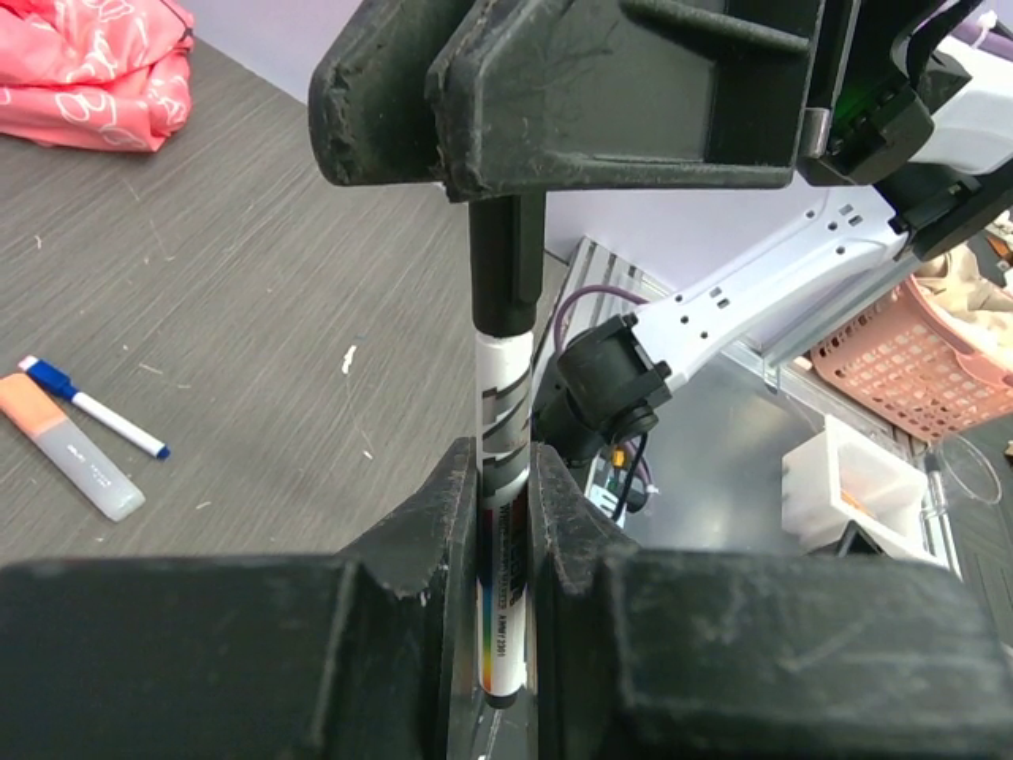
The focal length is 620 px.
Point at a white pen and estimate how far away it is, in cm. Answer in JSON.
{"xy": [40, 371], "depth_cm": 40.7}
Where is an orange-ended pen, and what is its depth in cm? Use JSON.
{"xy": [26, 402], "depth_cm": 38.8}
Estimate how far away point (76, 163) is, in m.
0.521
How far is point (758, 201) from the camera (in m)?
0.698
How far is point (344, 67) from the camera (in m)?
0.070
